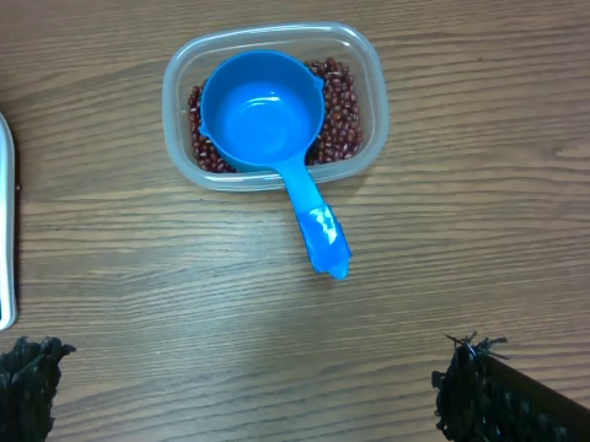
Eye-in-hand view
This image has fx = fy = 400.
Is the blue scoop seen at x=259, y=111 within a radius of 20 centimetres around the gripper fingertips? (Y/N)
N
